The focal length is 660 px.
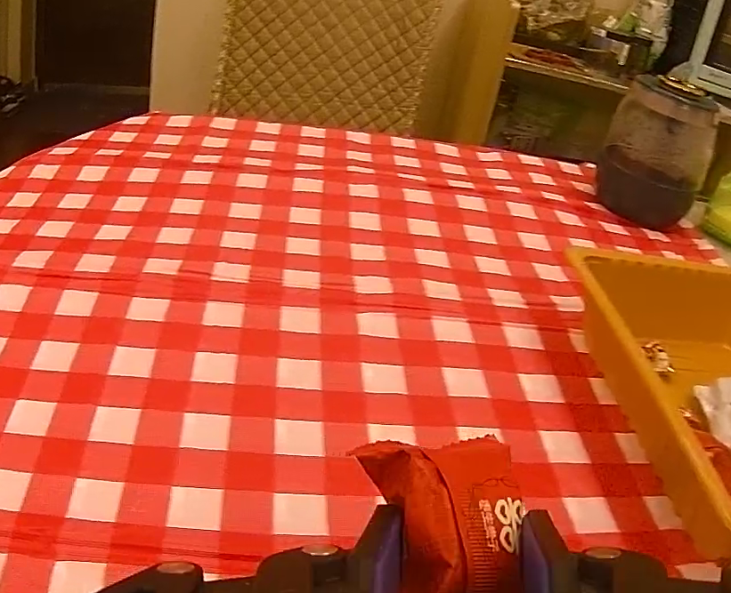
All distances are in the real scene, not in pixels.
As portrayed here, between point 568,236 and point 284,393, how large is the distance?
374 mm

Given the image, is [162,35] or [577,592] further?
[162,35]

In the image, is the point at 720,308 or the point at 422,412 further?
the point at 720,308

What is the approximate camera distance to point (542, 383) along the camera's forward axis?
44.6 centimetres

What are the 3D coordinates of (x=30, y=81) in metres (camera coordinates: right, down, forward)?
(-1.734, -1.117, 2.969)

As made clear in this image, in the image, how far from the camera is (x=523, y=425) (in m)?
0.410

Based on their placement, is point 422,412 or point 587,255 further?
point 587,255

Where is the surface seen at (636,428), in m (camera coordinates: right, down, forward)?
(0.178, 0.086, 0.408)

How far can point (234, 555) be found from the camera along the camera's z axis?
302 mm

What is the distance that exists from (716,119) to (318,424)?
561mm

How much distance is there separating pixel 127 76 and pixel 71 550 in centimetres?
317.4

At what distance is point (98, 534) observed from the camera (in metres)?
0.299

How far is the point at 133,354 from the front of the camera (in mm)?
415

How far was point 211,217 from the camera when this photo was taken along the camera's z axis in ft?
1.903

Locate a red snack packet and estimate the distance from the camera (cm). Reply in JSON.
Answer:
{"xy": [456, 520], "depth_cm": 13.3}

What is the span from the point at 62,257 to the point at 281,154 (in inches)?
11.82

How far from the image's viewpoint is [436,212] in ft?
2.116

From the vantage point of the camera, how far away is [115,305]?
1.483 ft
